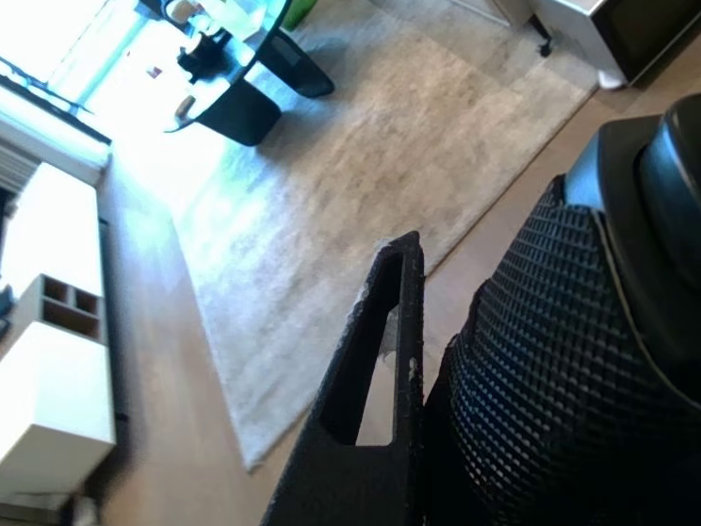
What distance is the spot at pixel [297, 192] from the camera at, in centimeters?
About 255.7 centimeters from the camera.

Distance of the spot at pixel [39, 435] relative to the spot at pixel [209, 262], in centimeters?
Just about 94.9 centimeters.

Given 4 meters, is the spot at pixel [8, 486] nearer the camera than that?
yes

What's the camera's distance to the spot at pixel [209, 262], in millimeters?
About 2822 millimeters.

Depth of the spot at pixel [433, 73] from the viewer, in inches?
The spot at pixel [433, 73] sits about 87.8 inches away.

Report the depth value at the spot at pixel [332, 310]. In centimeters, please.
The spot at pixel [332, 310] sits about 205.7 centimeters away.

